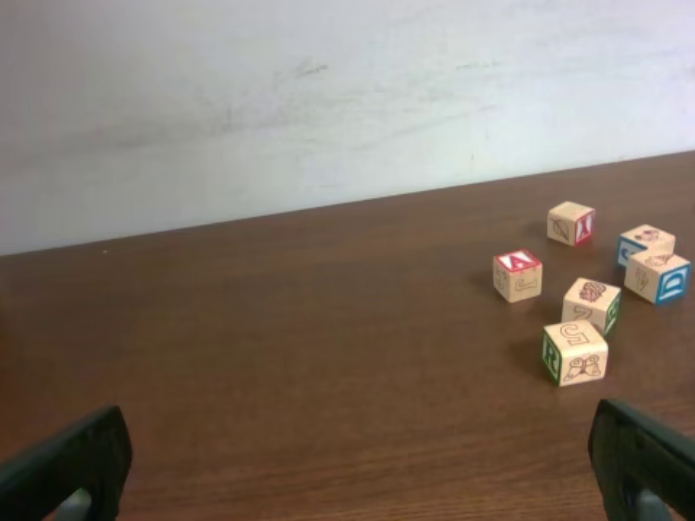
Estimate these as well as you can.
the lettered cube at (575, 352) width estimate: 4.1 centimetres
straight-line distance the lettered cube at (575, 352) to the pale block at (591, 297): 6.0 centimetres
